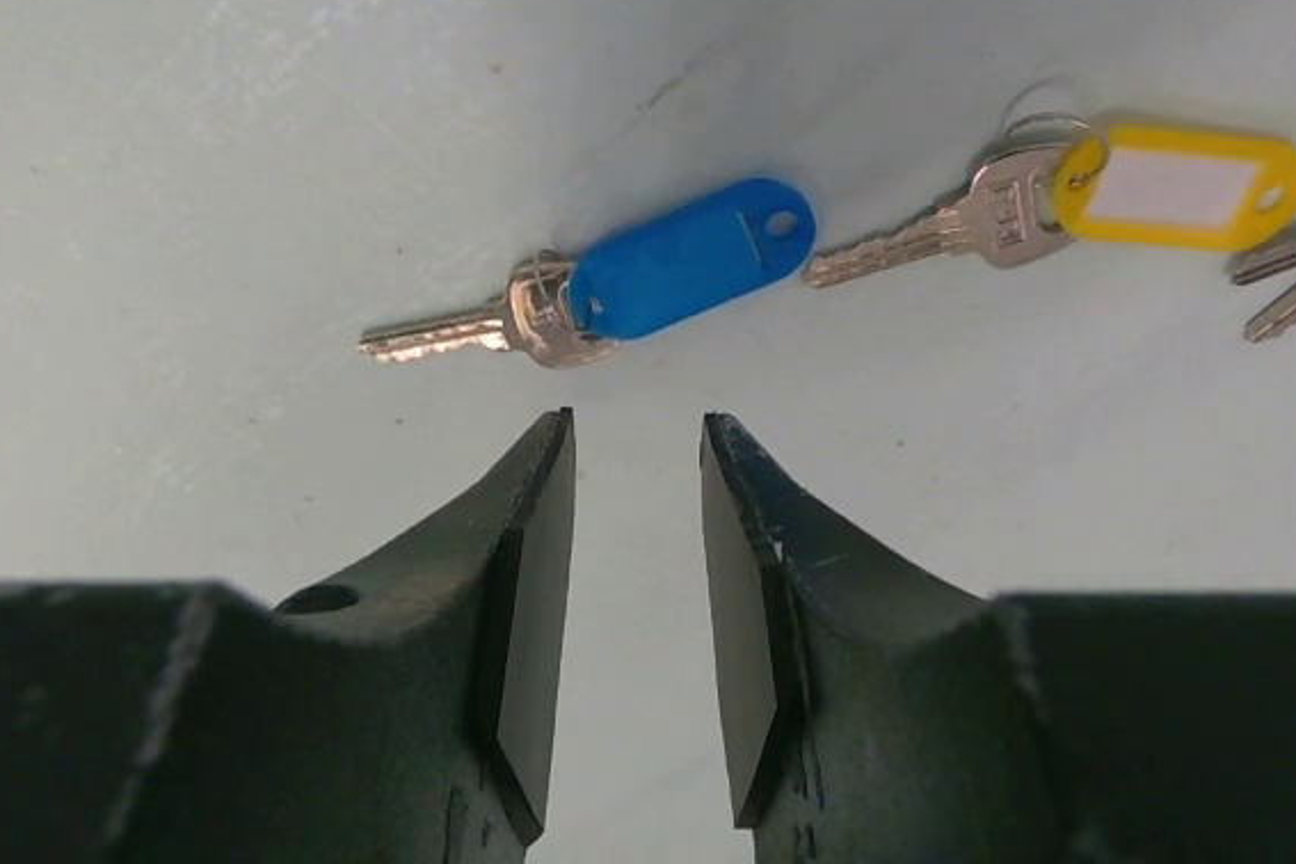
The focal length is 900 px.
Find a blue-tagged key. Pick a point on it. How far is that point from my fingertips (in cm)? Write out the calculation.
Where the fingertips would meet: at (636, 422), depth ≈ 14.9 cm
Blue-tagged key: at (728, 245), depth ≈ 16.6 cm
Ahead = object depth − fingertip depth = 16.6 − 14.9 = 1.7 cm
Right of the fingertips ≈ 1.7 cm
Down from the fingertips ≈ -3.1 cm
Straight-line distance = √(ahead² + right² + down²) = √(1.7² + 1.7² + (-3.1)²) = 3.9 cm
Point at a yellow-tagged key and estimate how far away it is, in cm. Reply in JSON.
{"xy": [1144, 184], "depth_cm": 15.9}
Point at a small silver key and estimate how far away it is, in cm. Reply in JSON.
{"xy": [990, 218], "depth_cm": 16.5}
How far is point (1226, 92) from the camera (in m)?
0.154
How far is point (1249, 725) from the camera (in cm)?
3.1
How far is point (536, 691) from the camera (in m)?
0.096
